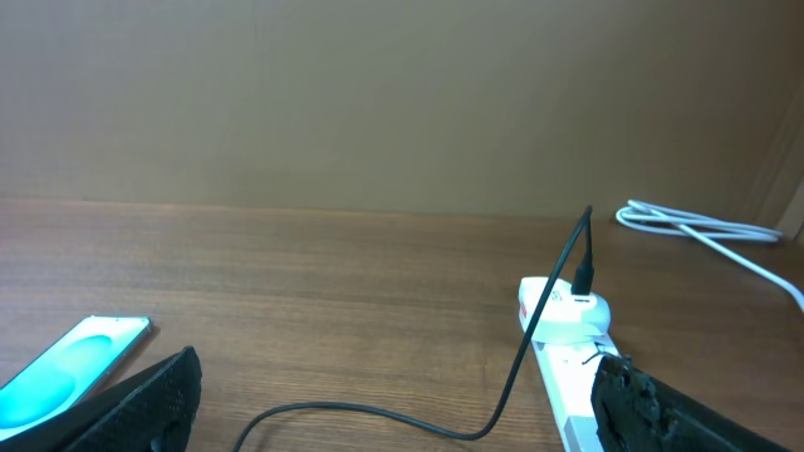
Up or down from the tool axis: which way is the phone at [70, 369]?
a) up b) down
b)
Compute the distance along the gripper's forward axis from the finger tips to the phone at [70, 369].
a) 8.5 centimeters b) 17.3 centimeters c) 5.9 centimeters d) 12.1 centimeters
b)
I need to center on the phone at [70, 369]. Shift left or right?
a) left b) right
a)
